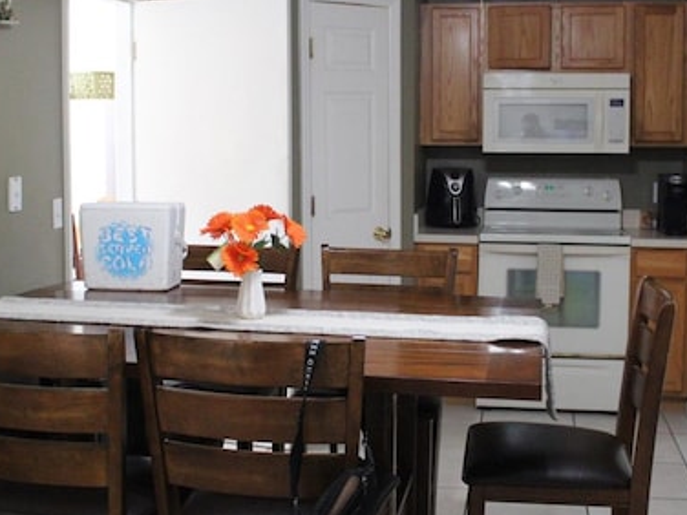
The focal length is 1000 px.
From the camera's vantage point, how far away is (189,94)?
4.45 meters

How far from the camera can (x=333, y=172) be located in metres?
4.76

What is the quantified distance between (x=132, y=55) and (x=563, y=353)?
2.50m

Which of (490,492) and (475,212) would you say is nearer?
(490,492)

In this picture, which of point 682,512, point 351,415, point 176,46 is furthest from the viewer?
point 176,46

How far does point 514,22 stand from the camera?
510 cm

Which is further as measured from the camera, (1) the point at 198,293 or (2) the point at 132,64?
(2) the point at 132,64

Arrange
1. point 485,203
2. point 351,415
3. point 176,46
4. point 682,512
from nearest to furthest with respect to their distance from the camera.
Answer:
point 351,415, point 682,512, point 176,46, point 485,203

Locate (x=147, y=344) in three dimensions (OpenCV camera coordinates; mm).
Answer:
(-404, 178, 2052)

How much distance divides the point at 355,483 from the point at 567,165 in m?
3.82

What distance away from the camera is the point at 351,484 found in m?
2.01

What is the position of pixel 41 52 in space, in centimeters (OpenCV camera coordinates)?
(-111, -76, 362)

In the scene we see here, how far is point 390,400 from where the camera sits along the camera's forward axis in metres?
2.50

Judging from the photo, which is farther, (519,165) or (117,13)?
(519,165)

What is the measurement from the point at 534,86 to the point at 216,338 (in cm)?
346

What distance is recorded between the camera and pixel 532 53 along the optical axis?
5.11 metres

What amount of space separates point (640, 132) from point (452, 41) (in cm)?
107

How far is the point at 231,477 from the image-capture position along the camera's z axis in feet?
6.79

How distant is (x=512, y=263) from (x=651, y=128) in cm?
102

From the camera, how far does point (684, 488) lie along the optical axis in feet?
12.8

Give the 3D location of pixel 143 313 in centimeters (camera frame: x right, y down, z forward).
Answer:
(-56, 15, 277)

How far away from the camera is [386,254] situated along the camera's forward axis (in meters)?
3.29

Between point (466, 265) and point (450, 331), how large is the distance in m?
2.41
